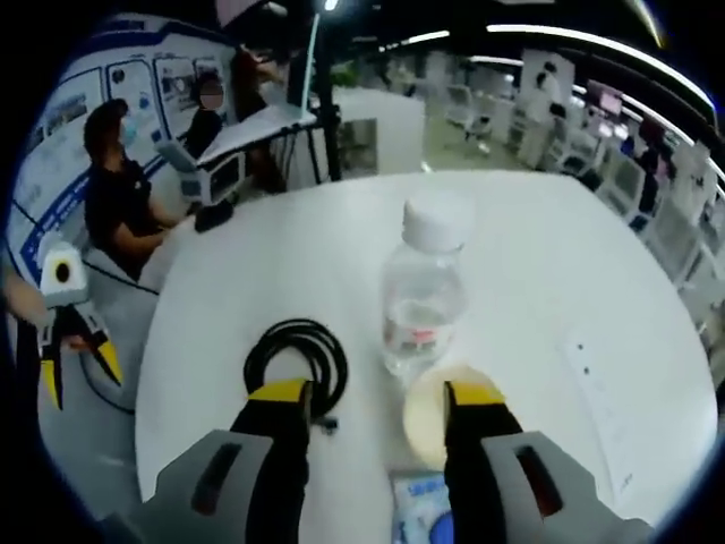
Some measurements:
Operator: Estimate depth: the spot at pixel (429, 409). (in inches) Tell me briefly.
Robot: Depth: 5.2 in.
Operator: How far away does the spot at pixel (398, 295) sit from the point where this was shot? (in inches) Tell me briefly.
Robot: Roughly 5.4 in.
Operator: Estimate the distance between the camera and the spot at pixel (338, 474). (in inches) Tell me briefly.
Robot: Depth: 6.3 in.
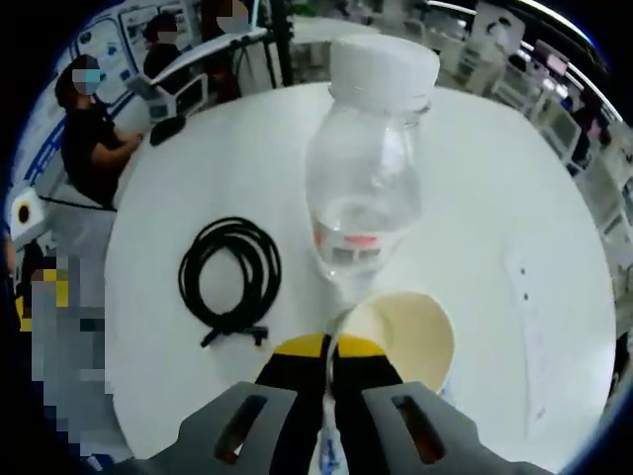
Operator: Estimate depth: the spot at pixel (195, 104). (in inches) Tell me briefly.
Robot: Depth: 43.9 in.
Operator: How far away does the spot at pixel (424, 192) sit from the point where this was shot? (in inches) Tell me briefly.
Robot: Roughly 9.1 in.
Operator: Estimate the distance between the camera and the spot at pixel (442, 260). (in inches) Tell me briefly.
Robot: Depth: 7.7 in.
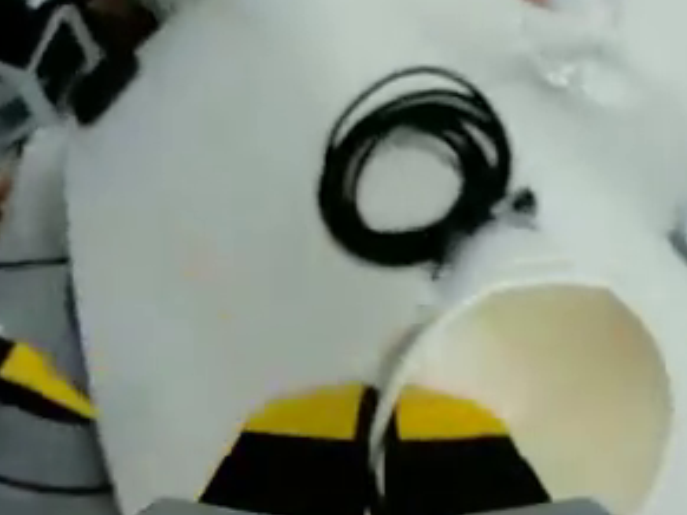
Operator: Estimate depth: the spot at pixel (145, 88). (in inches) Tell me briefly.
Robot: Depth: 18.3 in.
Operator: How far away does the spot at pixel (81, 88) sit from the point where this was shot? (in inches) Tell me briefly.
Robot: Roughly 19.4 in.
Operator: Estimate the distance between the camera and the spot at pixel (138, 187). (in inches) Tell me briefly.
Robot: Depth: 15.4 in.
